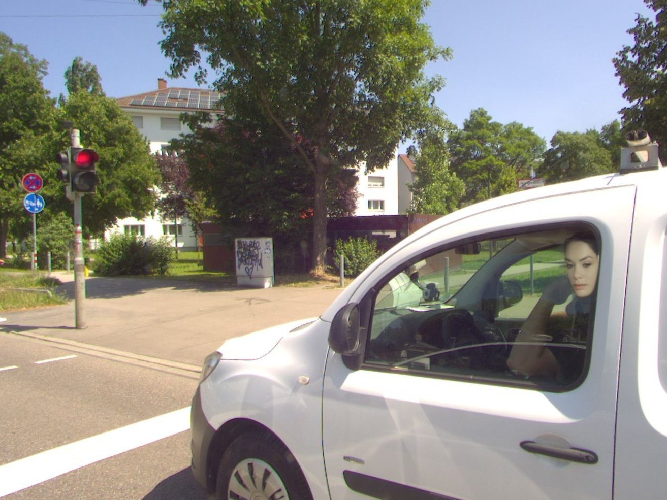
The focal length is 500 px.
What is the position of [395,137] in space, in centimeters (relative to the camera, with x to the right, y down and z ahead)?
(214, -366, 1669)

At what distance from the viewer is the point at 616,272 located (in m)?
1.50

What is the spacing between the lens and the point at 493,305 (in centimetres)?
322

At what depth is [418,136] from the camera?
18.7m

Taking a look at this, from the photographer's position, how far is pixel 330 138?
50.8 feet

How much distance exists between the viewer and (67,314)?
416 inches

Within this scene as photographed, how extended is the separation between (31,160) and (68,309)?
87.1 ft

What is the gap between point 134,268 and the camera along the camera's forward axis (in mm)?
20587

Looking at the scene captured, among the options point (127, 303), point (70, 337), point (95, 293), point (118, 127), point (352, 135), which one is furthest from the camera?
point (118, 127)

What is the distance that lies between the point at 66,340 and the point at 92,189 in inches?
97.1

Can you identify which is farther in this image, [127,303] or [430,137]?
[430,137]

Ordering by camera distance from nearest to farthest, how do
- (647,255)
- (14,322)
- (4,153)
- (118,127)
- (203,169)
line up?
1. (647,255)
2. (14,322)
3. (203,169)
4. (118,127)
5. (4,153)

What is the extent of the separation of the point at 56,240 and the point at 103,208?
19.6 ft

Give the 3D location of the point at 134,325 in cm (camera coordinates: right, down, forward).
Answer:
(-347, 128, 917)

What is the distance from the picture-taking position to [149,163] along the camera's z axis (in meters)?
32.2

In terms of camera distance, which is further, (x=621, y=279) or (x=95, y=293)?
(x=95, y=293)

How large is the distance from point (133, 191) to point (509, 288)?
31.5 meters

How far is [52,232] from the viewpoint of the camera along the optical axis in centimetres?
2692

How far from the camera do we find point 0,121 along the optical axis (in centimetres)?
3513

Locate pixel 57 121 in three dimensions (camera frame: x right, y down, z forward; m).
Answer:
(-16.26, -7.36, 31.10)

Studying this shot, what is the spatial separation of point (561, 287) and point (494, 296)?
1.51m

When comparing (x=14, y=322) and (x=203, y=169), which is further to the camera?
(x=203, y=169)

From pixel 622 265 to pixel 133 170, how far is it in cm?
3206
